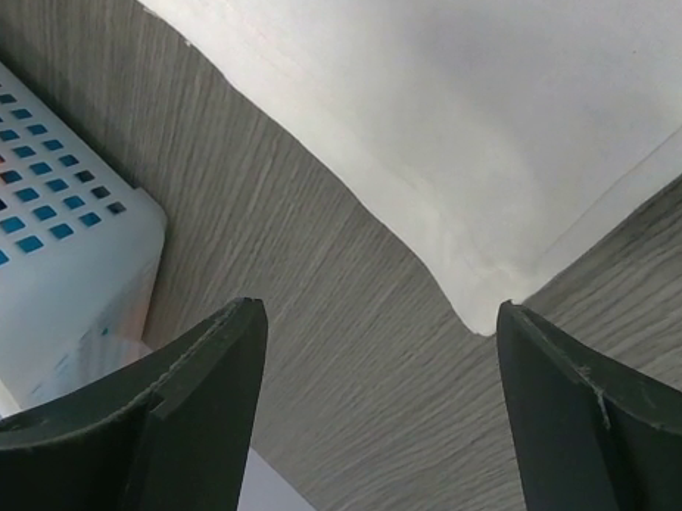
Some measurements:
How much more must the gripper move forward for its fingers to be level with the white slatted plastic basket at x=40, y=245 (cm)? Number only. 5.9
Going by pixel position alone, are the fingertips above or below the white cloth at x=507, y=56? below
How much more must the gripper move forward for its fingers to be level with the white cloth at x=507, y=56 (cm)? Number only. 4.7
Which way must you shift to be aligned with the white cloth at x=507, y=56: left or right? right
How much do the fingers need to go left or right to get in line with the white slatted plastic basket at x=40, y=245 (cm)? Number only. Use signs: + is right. -13.3
